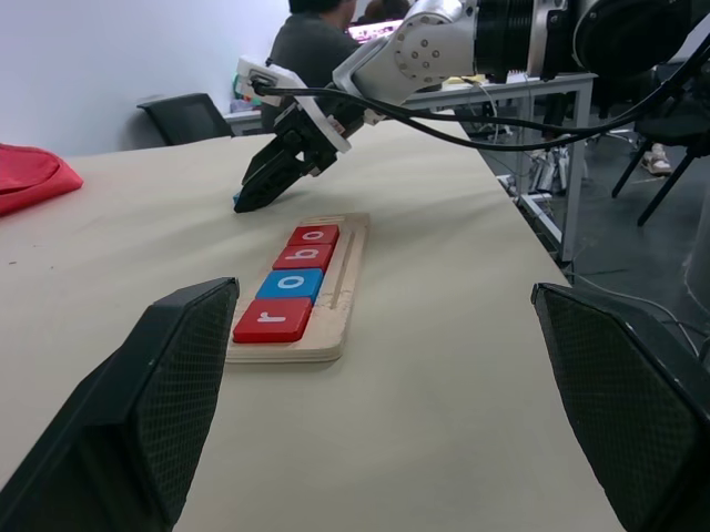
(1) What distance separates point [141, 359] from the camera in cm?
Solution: 6.4
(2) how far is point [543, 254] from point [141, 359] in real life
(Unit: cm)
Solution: 25.2
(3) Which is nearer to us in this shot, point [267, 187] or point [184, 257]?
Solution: point [184, 257]
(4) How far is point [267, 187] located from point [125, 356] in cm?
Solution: 33.2
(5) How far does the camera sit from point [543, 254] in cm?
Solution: 26.7
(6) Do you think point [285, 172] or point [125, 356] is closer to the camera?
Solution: point [125, 356]
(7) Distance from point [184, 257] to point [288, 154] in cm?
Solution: 12.1
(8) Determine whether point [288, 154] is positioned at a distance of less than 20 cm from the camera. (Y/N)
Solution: N
